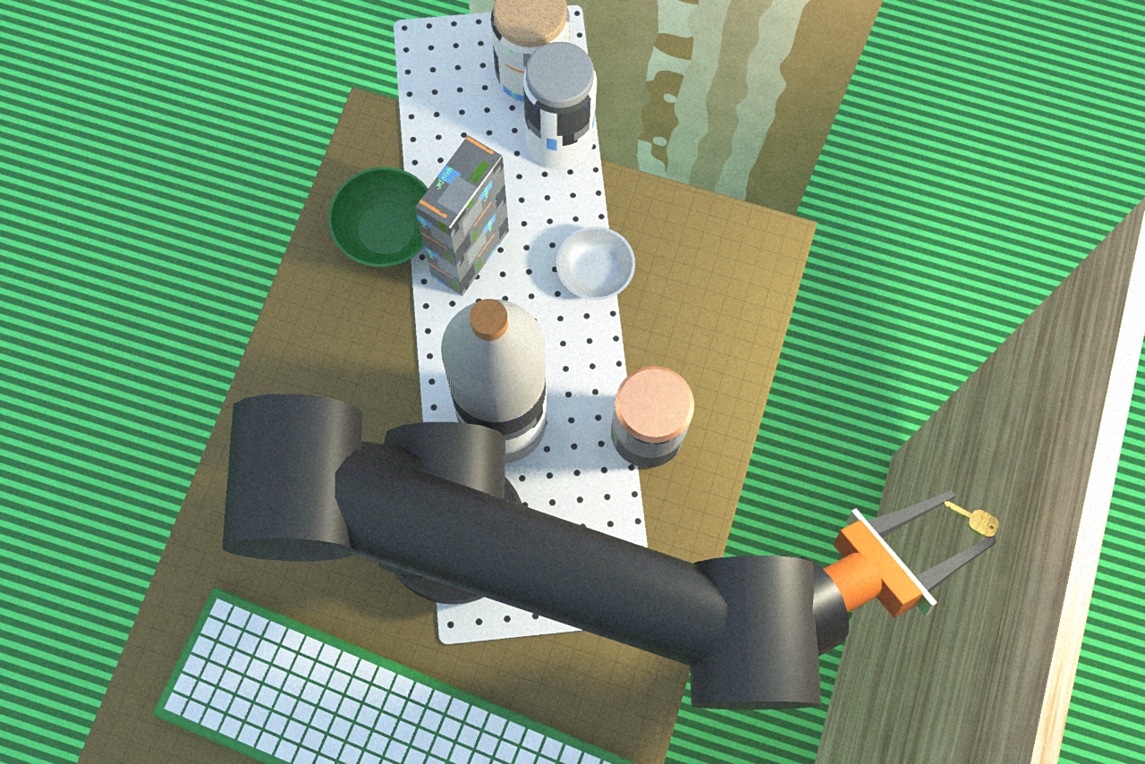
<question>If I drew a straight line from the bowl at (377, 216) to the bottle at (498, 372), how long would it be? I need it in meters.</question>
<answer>roughly 0.38 m</answer>
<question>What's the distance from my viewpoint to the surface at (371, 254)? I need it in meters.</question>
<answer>roughly 1.42 m</answer>
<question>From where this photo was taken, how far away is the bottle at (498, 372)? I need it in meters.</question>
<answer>roughly 1.12 m</answer>
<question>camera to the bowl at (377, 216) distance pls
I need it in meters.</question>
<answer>roughly 1.44 m</answer>
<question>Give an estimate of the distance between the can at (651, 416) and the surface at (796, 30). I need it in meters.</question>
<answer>roughly 0.73 m</answer>
